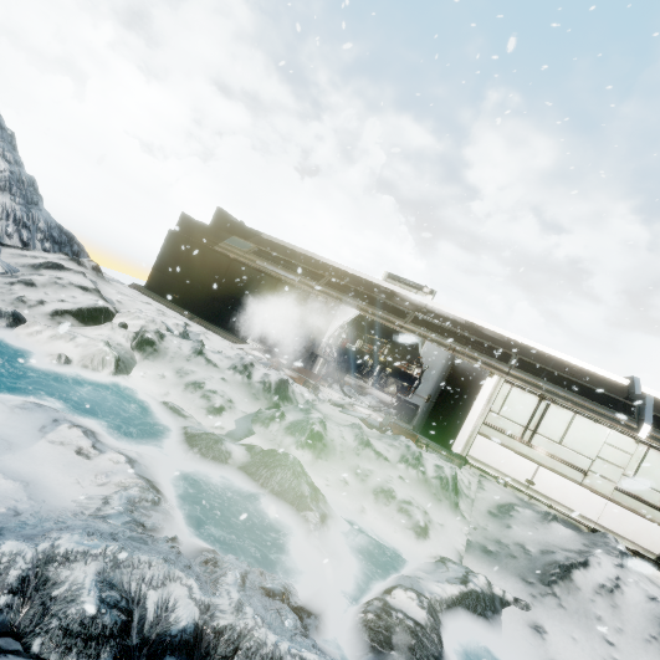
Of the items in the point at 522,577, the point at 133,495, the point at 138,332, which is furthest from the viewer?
the point at 138,332

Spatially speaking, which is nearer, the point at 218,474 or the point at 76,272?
the point at 218,474

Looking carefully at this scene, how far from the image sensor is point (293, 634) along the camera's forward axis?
3384 millimetres

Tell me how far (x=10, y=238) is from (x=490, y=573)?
17194 mm

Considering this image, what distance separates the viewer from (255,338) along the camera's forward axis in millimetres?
14958

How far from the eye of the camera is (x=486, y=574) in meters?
7.05

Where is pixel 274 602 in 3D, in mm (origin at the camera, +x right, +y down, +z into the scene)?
(-563, 2745, 3830)

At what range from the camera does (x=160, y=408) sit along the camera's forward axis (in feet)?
26.7

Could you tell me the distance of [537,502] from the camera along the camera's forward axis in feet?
36.4

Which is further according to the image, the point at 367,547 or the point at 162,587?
the point at 367,547

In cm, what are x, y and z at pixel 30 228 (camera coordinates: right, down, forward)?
(-1079, -362, 1441)

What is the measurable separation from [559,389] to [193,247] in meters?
14.3

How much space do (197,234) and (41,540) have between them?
15.7m

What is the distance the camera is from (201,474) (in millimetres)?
6489

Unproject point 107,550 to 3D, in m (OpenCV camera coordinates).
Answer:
(-1.90, 1.89, 3.26)

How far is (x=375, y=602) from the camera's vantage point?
4782 mm

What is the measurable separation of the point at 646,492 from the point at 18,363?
15.1 metres

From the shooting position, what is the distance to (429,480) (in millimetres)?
8971

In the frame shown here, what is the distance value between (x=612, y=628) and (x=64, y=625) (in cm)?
821

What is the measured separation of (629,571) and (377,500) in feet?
17.7

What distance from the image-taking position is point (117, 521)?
13.7 ft

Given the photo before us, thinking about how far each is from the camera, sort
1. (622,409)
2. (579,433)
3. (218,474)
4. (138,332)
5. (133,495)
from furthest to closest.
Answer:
(622,409), (579,433), (138,332), (218,474), (133,495)

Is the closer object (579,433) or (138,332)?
(138,332)
